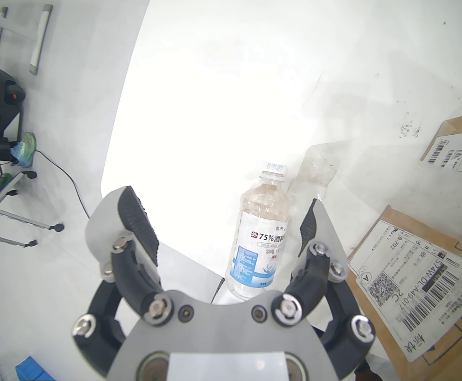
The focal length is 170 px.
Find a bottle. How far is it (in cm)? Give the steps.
Pixel: (265, 205)
Edge pixels: (236, 226), (284, 236)
Size in the image = √((284 - 236)² + (236 - 226)²) = 49 px
Physical size ≈ 5.9 cm
Depth = focal length × physical size / size in the image = 170 × 5.9 / 49 = 20.5 cm
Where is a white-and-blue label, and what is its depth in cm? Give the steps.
Pixel: (260, 237)
Edge pixels: (236, 246), (277, 256)
Size in the image = √((277 - 236)² + (256 - 246)²) = 42 px
Physical size ≈ 5.1 cm
Depth = focal length × physical size / size in the image = 170 × 5.1 / 42 = 20.6 cm
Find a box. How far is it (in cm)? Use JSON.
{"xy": [405, 277], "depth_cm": 14.7}
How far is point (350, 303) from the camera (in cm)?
7.4
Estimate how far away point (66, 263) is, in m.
1.32
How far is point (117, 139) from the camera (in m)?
0.30
